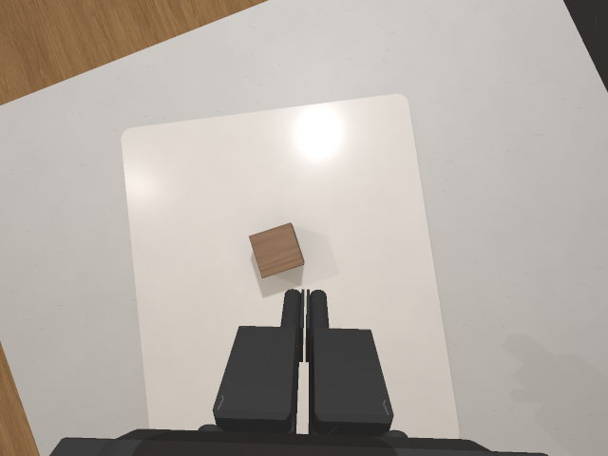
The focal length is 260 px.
Prompt: In this image, is the block less than 40cm from the tips of the fingers? True or false?
Response: true

Prompt: How far to the left or right of where the gripper is pointing is the spot at pixel (190, 277)? In centimeters, please. Roughly is fine.
Response: 14cm left

Prompt: How far is the spot at pixel (474, 212) displaced sideways from the gripper fingers? In centimeters, please. Roughly is fine.
Response: 20cm right

Prompt: fingertips—the spot at pixel (65, 264) distance? In centimeters, please. Roughly is fine.
Response: 35cm

Prompt: camera to the spot at pixel (474, 212) distance pls
In centimeters, please. Roughly is fine.
Response: 31cm

Prompt: Along the line the hand is pointing, how far ahead of the fingertips does the spot at pixel (190, 277) lie? In centimeters, please. Roughly is fine.
Response: 17cm

